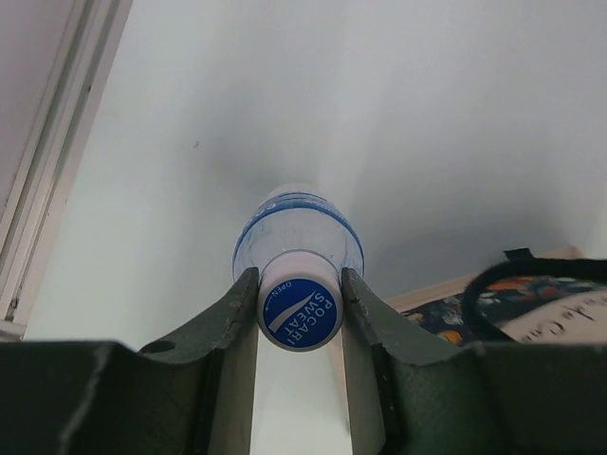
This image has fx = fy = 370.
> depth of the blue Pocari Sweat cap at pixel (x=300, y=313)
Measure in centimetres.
Roughly 12.6 cm
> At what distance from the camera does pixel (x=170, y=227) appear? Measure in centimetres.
Roughly 39.6 cm
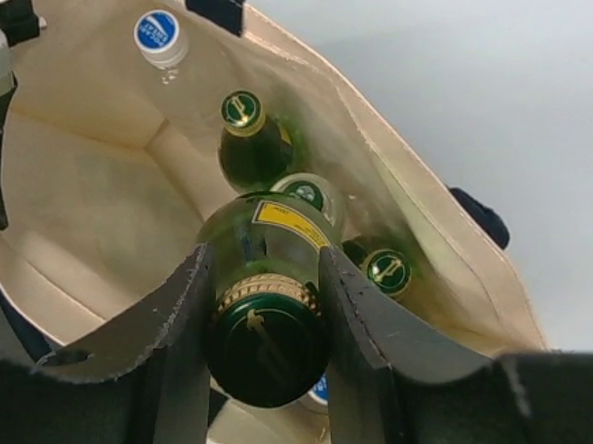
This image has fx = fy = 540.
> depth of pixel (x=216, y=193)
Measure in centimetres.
Roughly 51.3 cm
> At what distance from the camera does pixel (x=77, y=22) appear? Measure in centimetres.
Roughly 32.0 cm
